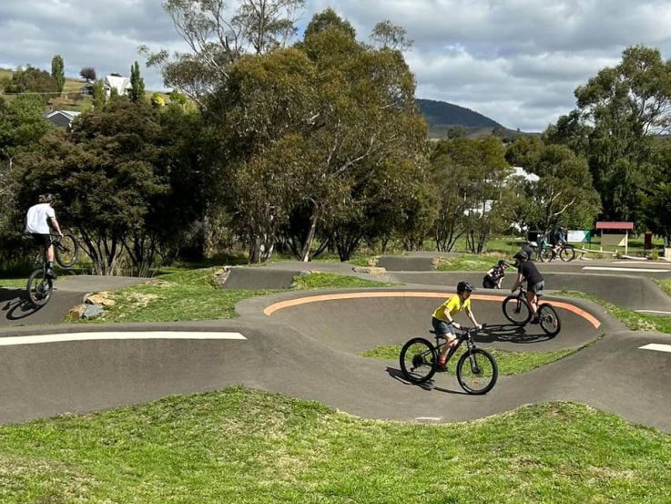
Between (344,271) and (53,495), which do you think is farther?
(344,271)

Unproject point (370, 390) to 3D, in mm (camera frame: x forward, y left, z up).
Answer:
(11437, -597, -2389)

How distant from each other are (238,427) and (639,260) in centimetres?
3718

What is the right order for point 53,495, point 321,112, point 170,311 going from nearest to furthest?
point 53,495
point 170,311
point 321,112

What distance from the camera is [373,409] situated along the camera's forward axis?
10.5 m

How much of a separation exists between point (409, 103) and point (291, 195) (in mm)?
8776

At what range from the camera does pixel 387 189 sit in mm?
37464

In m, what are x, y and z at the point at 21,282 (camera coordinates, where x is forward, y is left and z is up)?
(28.09, 13.26, -1.31)

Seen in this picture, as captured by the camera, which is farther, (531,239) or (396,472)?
(531,239)

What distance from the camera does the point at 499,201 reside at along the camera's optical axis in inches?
1875

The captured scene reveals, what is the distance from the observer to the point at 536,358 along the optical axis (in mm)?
13964

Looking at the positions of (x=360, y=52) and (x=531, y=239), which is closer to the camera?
(x=360, y=52)

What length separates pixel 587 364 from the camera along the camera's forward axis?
10970mm

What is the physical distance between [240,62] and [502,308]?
19915 mm

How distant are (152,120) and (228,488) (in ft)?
102

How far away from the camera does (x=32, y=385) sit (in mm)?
10523

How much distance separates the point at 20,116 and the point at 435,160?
3362cm

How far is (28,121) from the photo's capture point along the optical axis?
54.0 meters

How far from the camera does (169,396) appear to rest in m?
10.2

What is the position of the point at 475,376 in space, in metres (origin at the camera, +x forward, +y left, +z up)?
(11.72, -2.48, -2.21)

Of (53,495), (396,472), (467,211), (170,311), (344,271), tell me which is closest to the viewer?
(53,495)

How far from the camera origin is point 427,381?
12.1m

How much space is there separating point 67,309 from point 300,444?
32.8 feet
